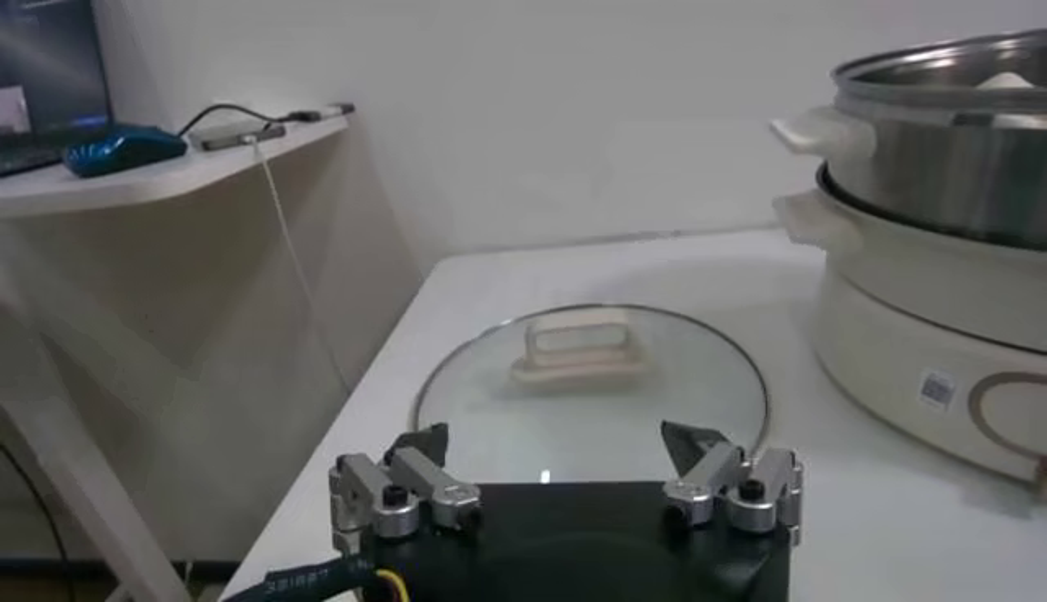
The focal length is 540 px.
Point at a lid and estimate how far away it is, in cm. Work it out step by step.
Position in the image: (553, 393)
Opposite edges: (419, 394), (766, 394)
Apparent size = 766 - 419 = 347 px
True size: about 28.4 cm
Distance from the camera = focal length * true size / apparent size = 540 * 28.4 / 347 = 44.2 cm
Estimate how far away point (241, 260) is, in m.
0.829
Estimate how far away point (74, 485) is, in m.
0.893
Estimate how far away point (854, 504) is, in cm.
31.2
